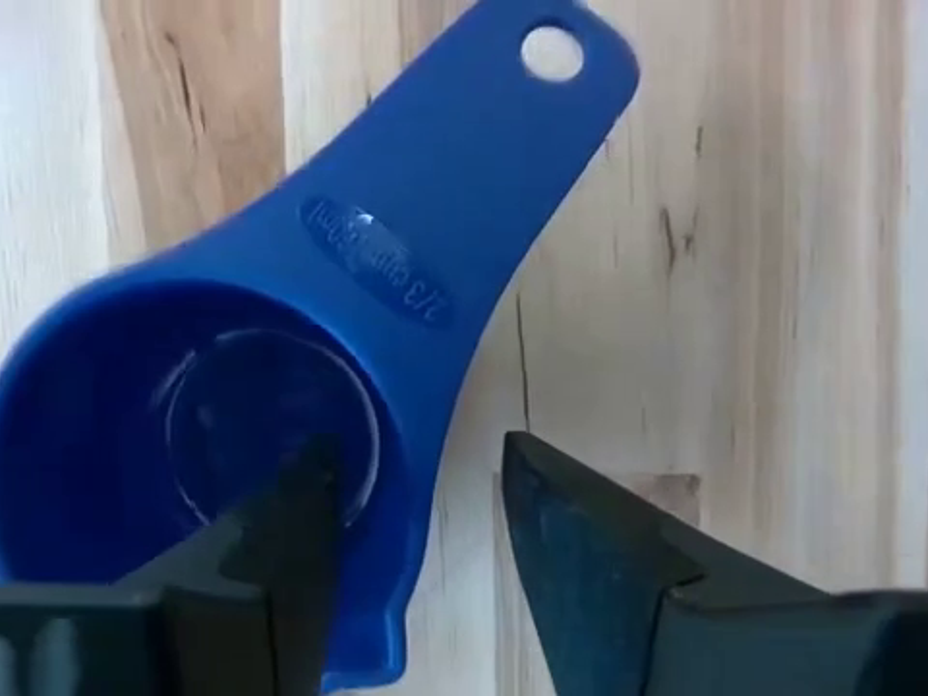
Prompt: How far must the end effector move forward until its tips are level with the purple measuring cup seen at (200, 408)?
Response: Still 1.2 in.

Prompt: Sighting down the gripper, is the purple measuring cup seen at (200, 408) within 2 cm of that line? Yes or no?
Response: no

